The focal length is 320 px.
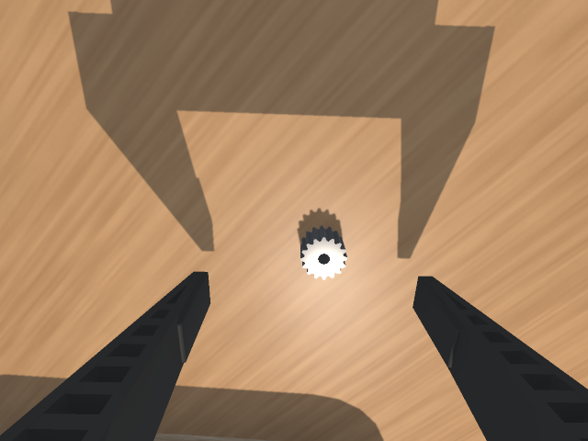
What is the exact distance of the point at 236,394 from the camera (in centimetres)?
19.5

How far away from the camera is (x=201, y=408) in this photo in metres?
0.199

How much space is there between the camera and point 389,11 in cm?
12.5

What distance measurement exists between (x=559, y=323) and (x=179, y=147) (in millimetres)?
220

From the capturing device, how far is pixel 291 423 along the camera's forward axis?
20.2 centimetres

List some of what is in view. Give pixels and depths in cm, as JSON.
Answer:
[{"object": "gear", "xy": [321, 246], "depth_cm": 14.3}]

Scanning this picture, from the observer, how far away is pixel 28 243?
0.532 ft

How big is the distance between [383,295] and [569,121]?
0.114 m

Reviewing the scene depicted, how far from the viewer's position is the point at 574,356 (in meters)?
0.180

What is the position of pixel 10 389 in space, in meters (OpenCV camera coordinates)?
(-0.177, 0.105, 0.197)

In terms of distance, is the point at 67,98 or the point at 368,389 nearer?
the point at 67,98

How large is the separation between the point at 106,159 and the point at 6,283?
0.095 meters

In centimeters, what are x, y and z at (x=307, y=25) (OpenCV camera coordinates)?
(0.5, -7.9, 12.7)

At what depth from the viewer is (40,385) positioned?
0.641 feet

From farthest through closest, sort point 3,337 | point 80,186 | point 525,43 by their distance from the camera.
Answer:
point 3,337 > point 80,186 > point 525,43

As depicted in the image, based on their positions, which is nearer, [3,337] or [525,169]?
[525,169]

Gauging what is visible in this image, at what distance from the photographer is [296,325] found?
0.580ft

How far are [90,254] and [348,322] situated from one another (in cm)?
14.2
